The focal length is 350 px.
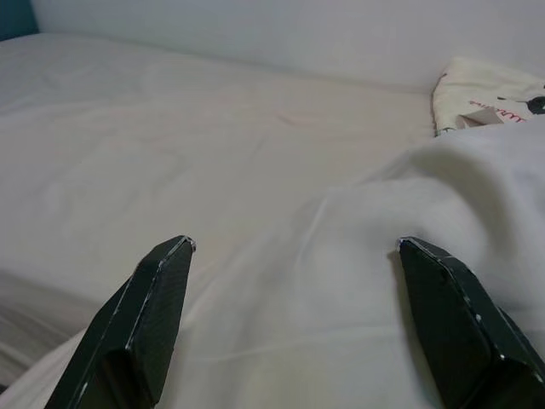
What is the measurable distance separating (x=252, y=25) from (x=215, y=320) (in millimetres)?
973

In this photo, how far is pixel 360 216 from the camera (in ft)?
0.442

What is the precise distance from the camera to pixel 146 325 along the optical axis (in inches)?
2.88

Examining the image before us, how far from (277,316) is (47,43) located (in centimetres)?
117.9

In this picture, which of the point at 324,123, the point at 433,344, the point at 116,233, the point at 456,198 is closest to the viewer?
the point at 433,344

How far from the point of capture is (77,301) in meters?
0.353

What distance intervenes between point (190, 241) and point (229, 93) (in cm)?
74.8

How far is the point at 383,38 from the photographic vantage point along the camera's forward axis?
2.920 feet

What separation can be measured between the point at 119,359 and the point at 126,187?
0.456 m

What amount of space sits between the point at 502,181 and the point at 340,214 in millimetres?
57

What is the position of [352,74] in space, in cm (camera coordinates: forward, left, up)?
(95.7, -21.1, 35.5)

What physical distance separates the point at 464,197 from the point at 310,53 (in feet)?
3.059

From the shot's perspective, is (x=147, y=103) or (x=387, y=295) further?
(x=147, y=103)

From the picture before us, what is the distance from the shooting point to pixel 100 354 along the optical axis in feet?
0.212

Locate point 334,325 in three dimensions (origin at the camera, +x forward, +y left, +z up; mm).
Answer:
(104, -18, -37)

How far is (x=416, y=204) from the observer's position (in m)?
0.124

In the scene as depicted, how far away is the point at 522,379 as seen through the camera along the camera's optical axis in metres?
0.065

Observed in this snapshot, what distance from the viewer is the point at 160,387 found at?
0.079 metres

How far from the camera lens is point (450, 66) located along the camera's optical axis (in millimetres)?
879

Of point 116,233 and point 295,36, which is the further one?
point 295,36

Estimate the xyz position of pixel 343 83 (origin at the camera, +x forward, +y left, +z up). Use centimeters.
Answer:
(92.4, -18.1, 31.8)

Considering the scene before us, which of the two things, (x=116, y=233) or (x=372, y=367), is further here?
(x=116, y=233)

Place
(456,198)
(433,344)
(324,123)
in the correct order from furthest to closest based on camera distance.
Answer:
(324,123) > (456,198) > (433,344)
